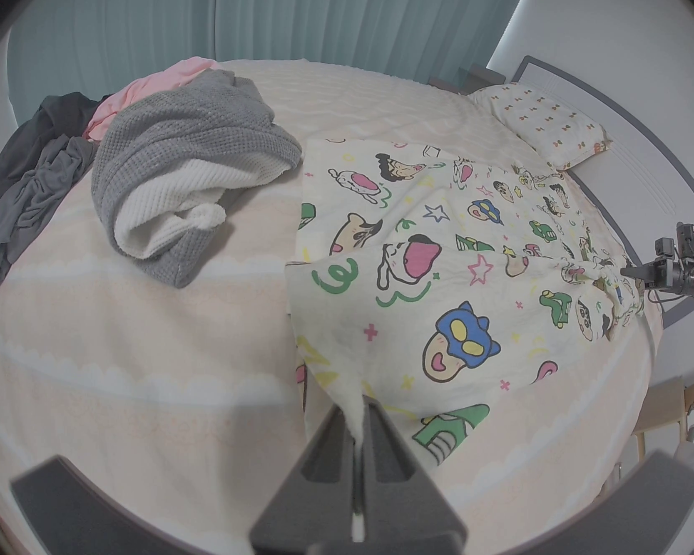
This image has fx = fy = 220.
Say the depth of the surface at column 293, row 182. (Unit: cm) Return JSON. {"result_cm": 18.3}
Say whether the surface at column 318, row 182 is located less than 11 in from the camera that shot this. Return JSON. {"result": true}
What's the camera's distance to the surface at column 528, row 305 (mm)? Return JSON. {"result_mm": 118}
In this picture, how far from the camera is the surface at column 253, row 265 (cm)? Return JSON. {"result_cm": 13.5}
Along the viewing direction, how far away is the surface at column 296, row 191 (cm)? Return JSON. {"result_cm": 17.8}
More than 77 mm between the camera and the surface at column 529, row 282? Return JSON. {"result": true}
